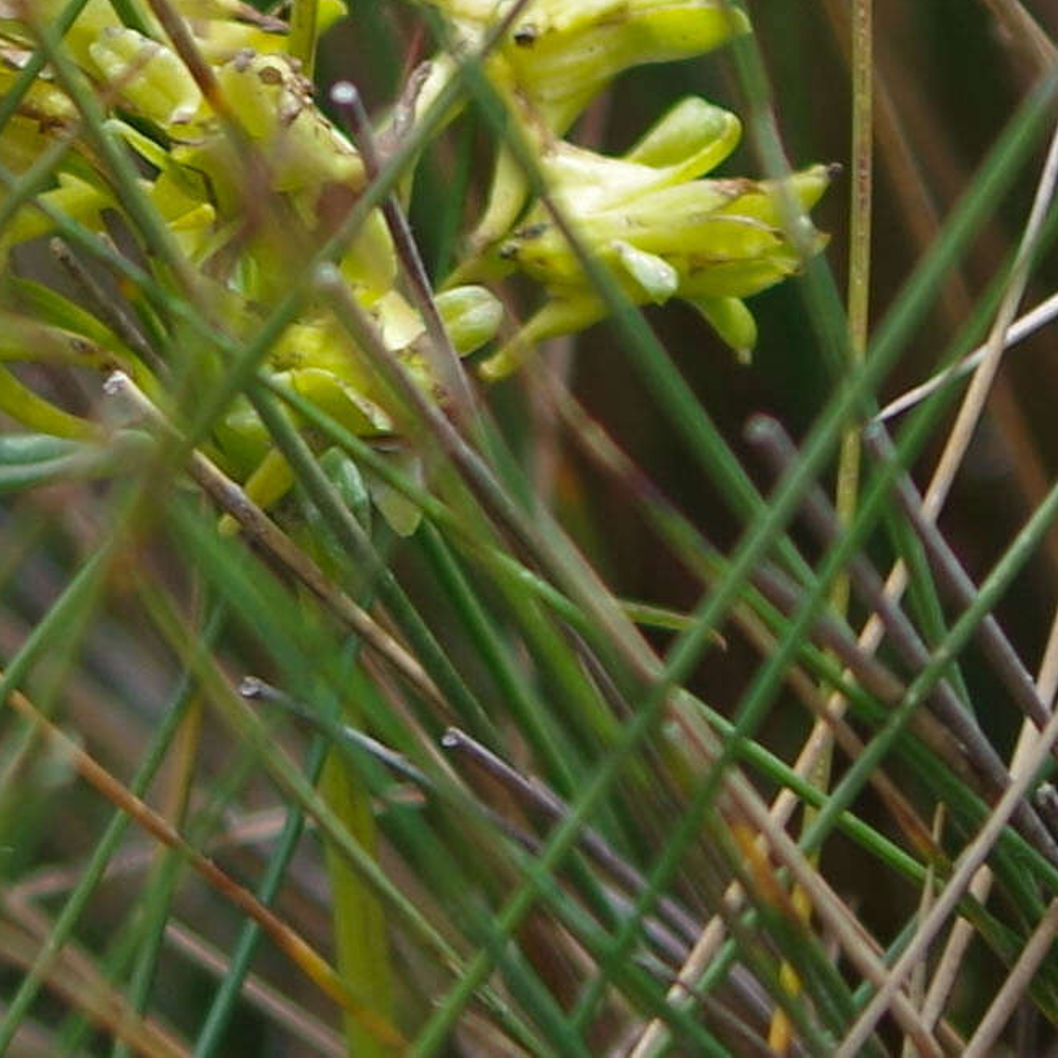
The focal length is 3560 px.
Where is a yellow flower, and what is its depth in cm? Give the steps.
Position in the image: (657, 232)
Edges: (484, 264), (822, 191)
Span in the image = sqrt((822 - 484)^2 + (264 - 191)^2) = 346 px
Physical span: about 1.5 cm
Distance = focal length * physical span / span in the image = 3560 * 1.5 / 346 = 15.4 cm
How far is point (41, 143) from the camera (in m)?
0.158
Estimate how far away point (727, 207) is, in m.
0.158
